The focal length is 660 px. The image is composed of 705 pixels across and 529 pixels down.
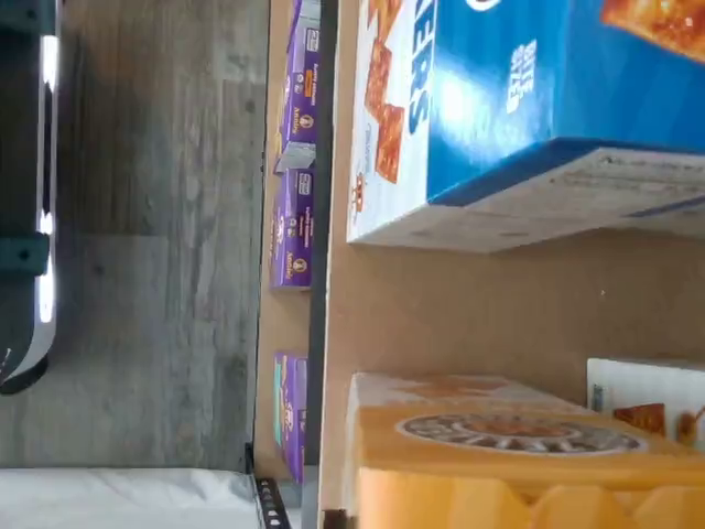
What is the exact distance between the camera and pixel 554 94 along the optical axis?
122 mm

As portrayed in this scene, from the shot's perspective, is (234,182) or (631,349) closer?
(631,349)

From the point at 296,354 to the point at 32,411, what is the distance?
405mm

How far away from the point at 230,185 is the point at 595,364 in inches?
30.81

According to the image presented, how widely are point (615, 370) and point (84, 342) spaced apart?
0.84m

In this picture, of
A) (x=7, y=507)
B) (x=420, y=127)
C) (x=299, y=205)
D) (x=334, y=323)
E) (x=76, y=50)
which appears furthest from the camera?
(x=76, y=50)

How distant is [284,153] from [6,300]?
0.36 m

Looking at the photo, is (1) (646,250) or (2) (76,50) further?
(2) (76,50)

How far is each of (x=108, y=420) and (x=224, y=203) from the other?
1.186ft

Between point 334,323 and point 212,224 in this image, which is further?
point 212,224

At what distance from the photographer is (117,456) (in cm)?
97.3

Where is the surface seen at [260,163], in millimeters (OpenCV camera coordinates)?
(-159, -176, 1039)

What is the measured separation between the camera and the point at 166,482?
933mm

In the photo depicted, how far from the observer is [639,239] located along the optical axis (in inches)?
14.09

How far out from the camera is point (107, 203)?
988mm

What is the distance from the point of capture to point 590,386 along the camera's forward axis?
1.118ft

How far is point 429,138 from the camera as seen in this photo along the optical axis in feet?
0.64

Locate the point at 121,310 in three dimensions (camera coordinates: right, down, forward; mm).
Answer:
(-355, 50, 985)

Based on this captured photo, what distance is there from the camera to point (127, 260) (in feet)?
3.25

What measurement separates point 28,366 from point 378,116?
57.3cm

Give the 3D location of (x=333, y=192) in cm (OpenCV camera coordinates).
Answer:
(-1.4, -4.2, 32.9)

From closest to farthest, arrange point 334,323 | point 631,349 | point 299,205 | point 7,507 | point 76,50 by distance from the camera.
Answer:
point 334,323 < point 631,349 < point 299,205 < point 7,507 < point 76,50

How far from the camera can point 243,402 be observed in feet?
3.33
